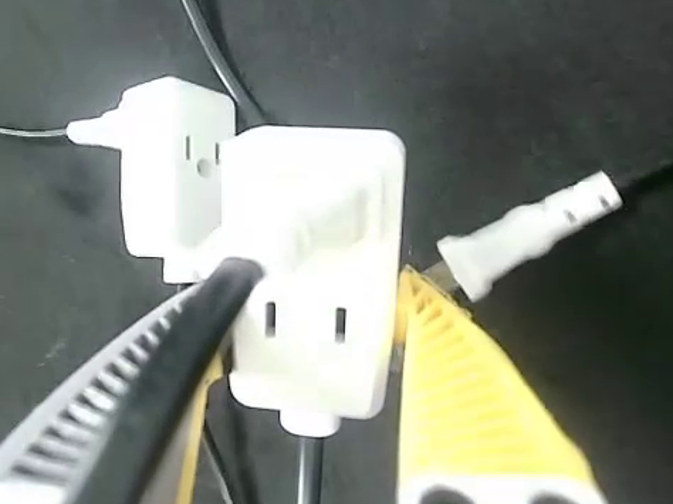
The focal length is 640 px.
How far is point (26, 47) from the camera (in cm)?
25.4
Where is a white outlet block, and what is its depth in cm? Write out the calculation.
Location: (313, 338)
Endpoints: (303, 435), (314, 128)
Size in the image = √((314 − 303)² + (435 − 128)²) = 307 px
True size ≈ 6.0 cm
Distance from the camera = focal length × true size / size in the image = 640 × 6.0 / 307 = 12.5 cm
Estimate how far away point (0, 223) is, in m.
0.250
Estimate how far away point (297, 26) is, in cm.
19.8
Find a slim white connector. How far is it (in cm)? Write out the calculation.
Location: (480, 257)
Endpoints: (451, 274), (611, 183)
Size in the image = √((611 − 451)² + (274 − 183)²) = 184 px
True size ≈ 4.2 cm
Distance from the camera = focal length × true size / size in the image = 640 × 4.2 / 184 = 14.6 cm
